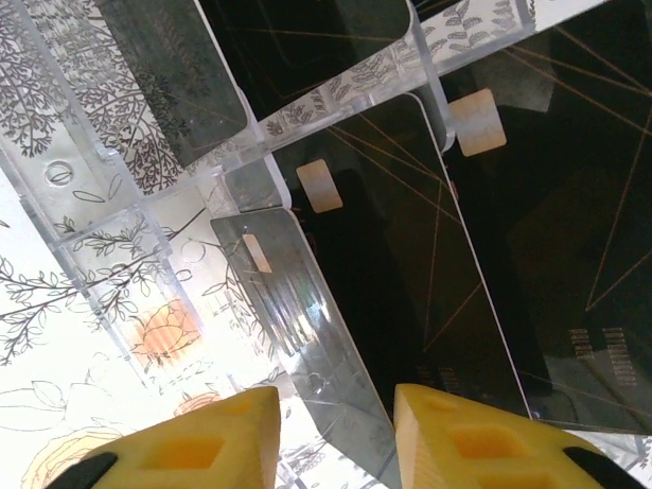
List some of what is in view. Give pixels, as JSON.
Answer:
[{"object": "glossy black rectangular credit cards", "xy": [413, 268]}, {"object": "thin smoky translucent plate", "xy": [298, 311]}, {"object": "clear plastic tiered rack", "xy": [339, 93]}]

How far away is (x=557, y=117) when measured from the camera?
64mm

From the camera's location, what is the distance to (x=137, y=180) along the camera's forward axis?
0.138m

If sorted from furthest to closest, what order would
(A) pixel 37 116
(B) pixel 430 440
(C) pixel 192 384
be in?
1. (C) pixel 192 384
2. (A) pixel 37 116
3. (B) pixel 430 440

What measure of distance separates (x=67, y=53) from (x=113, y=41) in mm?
14

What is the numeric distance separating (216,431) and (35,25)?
0.130 m

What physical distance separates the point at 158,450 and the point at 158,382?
0.287ft

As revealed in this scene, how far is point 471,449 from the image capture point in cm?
7.2

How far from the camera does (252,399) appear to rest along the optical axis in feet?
0.271

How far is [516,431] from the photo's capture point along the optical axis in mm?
68

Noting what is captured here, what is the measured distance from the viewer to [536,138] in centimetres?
6.6

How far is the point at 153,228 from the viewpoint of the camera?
14.1 cm

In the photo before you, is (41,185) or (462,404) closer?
(462,404)

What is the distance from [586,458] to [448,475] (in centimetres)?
2.1

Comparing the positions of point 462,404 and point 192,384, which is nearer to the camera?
point 462,404

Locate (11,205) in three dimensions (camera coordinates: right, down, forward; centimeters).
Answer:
(-9.5, -1.2, 12.6)

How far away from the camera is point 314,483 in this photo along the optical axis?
0.568ft

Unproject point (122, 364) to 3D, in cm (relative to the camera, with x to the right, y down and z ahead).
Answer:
(-6.9, 4.1, 14.1)
